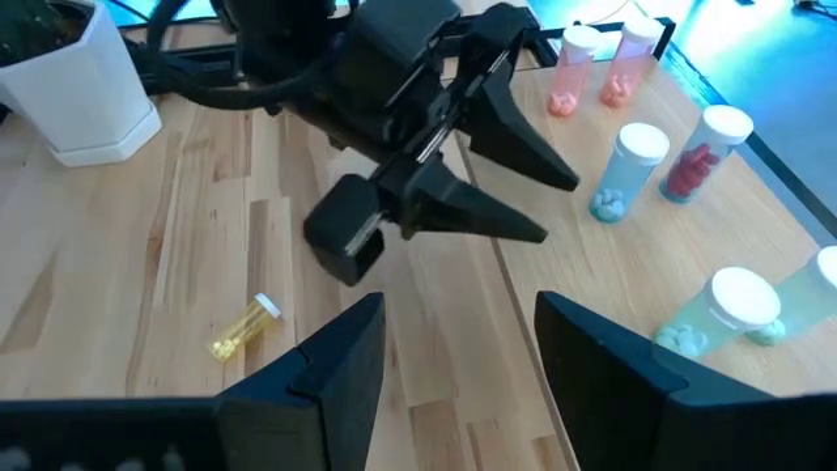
* **the white cap near (644,144) depth (metres):** 0.228
* **fingertip-to-yellow bottle distance (metres):** 0.315
* **lateral correction for the white cap near (644,144):** right
